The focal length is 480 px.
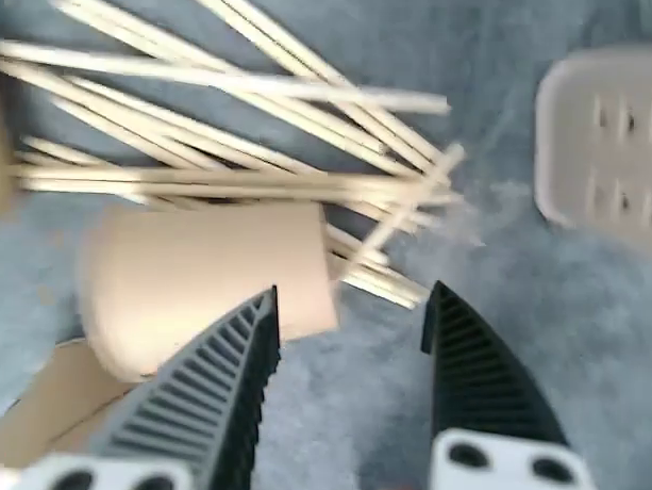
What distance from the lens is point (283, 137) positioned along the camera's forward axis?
220 mm

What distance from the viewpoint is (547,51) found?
215 mm

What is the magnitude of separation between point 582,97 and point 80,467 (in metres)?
0.210

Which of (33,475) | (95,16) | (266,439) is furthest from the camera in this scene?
(266,439)

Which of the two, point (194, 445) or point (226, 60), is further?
point (226, 60)

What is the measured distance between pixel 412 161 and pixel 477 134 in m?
0.034

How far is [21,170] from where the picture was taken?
214 mm

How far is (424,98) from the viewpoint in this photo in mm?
211

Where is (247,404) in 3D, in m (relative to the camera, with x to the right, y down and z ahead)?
(-0.016, 0.033, 0.101)

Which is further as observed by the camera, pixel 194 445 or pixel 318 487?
pixel 318 487

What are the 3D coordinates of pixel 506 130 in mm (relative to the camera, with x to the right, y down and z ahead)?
(84, -53, 226)

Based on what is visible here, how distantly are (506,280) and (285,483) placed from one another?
17.1 centimetres

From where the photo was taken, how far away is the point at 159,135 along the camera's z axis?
0.688 feet

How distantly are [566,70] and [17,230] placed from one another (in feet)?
0.859

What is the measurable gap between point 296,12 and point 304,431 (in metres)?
0.212

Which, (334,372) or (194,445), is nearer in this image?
(194,445)

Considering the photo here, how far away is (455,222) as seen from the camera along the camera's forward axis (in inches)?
9.06

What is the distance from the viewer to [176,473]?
7.3 centimetres

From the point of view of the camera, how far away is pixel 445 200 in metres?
0.226

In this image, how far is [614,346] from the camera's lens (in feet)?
0.805

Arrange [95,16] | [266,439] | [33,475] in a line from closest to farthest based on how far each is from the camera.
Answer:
1. [33,475]
2. [95,16]
3. [266,439]

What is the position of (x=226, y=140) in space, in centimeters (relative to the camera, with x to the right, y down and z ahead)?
(-4.4, -4.6, 21.3)
